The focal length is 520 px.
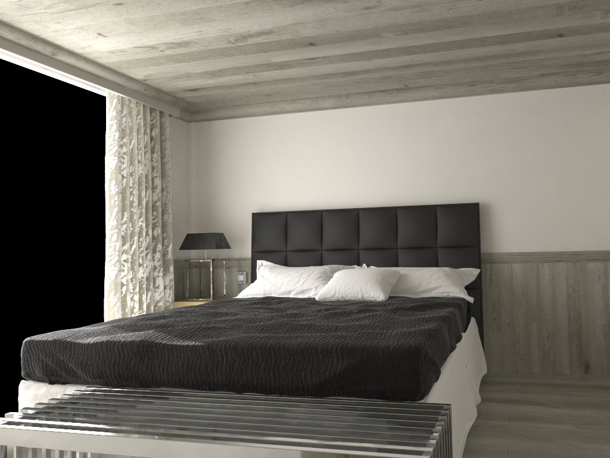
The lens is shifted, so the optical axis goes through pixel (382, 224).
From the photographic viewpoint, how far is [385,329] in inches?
110

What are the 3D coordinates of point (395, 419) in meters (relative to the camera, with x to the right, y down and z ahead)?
(0.05, 0.75, 2.01)

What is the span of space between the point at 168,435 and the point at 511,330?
3.67 meters

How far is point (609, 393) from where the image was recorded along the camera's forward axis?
4.19 meters

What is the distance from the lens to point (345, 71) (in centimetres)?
462

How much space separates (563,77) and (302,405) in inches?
155

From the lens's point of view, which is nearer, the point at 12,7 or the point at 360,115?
the point at 12,7

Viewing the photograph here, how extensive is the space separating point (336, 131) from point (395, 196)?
0.95 m

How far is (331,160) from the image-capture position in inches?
217

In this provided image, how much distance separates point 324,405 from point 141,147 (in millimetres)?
3762

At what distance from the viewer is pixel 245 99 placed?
5403 mm

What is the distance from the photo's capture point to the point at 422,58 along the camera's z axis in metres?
4.36

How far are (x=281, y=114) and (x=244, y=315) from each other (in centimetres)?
286

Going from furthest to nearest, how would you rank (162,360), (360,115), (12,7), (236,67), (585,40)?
(360,115)
(236,67)
(585,40)
(12,7)
(162,360)

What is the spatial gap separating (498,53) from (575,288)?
2246mm

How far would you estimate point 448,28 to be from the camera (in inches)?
148

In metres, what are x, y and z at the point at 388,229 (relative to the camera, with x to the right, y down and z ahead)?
(0.06, 0.05, 5.18)

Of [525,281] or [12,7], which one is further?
[525,281]

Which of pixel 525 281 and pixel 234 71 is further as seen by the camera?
pixel 525 281

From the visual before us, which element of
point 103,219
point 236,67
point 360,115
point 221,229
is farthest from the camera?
point 221,229

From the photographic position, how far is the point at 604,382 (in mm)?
4525

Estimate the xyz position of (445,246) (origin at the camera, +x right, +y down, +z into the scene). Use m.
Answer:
(0.61, 0.21, 5.05)

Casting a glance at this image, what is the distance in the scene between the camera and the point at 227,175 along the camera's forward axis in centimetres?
580
